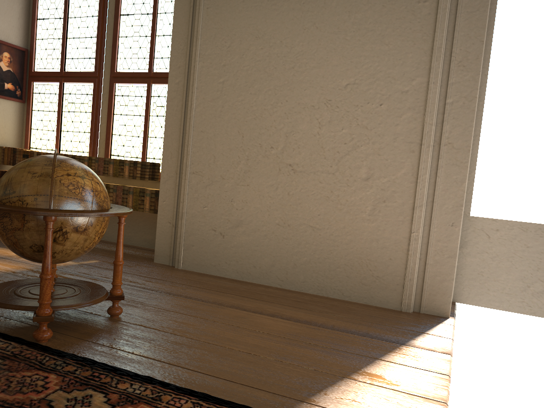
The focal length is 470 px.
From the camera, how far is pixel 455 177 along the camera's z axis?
17.2 ft

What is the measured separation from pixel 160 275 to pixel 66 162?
2.56 metres

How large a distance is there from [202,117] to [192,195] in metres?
1.06

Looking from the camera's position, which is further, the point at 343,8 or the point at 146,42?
the point at 146,42

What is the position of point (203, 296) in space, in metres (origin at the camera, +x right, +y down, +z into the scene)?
(-0.76, 0.92, 5.23)

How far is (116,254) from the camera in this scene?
4.17 m

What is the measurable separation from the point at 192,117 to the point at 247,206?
1459 mm

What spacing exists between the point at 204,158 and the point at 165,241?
135 cm

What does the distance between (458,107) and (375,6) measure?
1505mm

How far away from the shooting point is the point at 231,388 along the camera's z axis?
9.96 ft

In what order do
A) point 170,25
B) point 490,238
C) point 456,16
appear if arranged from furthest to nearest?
point 170,25, point 490,238, point 456,16

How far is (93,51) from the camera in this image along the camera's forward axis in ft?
27.0

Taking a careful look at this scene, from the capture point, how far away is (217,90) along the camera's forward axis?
6233 mm

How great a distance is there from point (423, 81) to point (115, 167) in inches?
185

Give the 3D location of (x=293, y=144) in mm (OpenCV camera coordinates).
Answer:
(267, -853, 5854)

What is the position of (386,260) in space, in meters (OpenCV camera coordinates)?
(1.33, 0.54, 5.46)

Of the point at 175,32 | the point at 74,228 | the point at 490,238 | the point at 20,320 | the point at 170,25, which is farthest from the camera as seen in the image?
the point at 170,25

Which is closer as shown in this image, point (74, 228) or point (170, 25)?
point (74, 228)

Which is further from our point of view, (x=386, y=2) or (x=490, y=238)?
(x=490, y=238)

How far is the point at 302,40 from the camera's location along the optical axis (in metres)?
5.77

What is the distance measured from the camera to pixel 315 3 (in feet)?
18.7

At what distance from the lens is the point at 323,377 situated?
335 centimetres

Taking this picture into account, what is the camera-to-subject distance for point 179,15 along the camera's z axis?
652 centimetres
